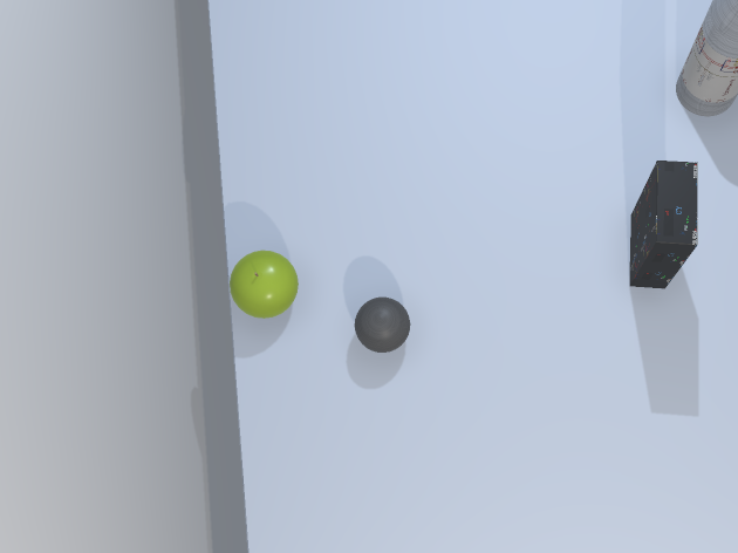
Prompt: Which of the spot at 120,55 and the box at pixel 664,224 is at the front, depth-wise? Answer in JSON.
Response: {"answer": "box at pixel 664,224"}

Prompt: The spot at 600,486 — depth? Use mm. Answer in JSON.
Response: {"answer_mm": 1094}

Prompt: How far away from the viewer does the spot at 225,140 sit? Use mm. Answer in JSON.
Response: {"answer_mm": 1264}

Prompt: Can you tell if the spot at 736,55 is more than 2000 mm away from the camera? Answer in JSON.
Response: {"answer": false}

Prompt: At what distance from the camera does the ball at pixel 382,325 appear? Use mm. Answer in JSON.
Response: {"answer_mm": 1105}

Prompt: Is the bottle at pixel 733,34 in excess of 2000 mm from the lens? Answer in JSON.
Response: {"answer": false}

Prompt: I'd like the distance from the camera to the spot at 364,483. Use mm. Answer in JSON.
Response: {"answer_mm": 1123}

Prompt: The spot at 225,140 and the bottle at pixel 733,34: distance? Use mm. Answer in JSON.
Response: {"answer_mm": 640}

